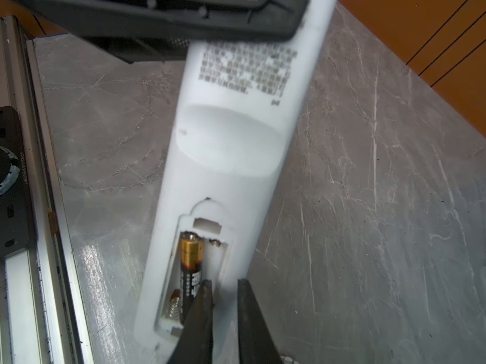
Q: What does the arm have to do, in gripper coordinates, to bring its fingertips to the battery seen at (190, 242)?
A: 1.5 cm left, 2.1 cm up, 0.6 cm forward.
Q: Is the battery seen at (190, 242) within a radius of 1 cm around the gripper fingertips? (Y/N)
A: N.
